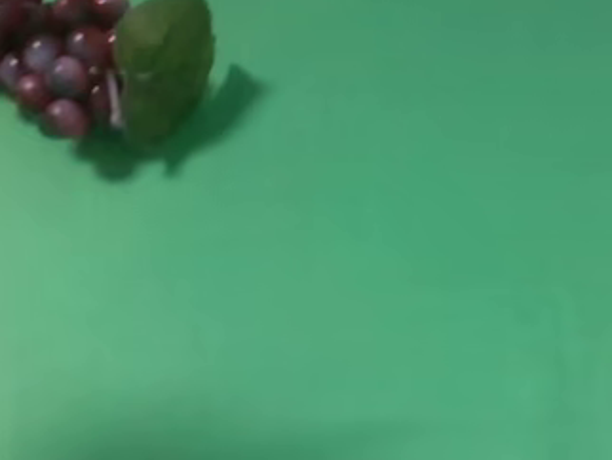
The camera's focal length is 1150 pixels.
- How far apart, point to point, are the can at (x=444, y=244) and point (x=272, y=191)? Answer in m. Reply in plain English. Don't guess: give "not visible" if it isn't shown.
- not visible
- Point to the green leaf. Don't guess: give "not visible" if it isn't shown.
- (x=164, y=59)
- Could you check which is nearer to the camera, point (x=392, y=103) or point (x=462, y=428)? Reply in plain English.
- Comparing point (x=392, y=103) with point (x=462, y=428), the nearer to the camera is point (x=462, y=428).
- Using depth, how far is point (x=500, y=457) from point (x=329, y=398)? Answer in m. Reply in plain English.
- Measured point to point, point (x=500, y=457) and point (x=329, y=398) are 0.075 meters apart.
